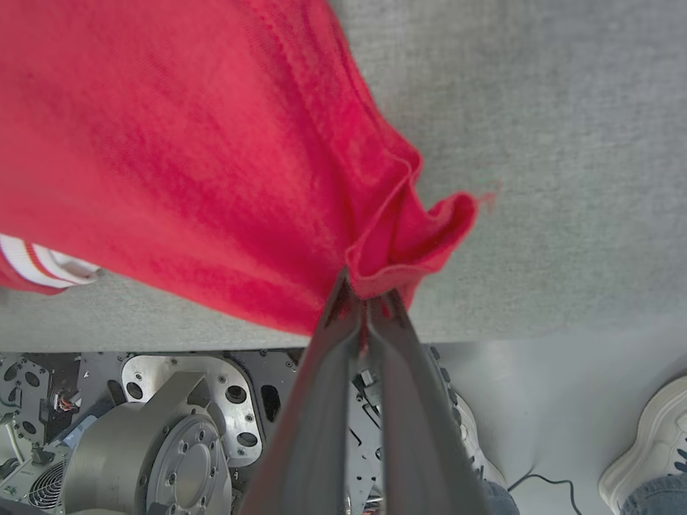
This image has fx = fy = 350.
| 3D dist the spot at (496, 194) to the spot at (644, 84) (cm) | 4.9 |
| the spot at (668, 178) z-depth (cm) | 10.1 |
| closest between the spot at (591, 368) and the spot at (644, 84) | spot at (644, 84) |
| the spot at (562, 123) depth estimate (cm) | 9.9 |
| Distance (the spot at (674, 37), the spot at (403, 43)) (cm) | 7.4 |
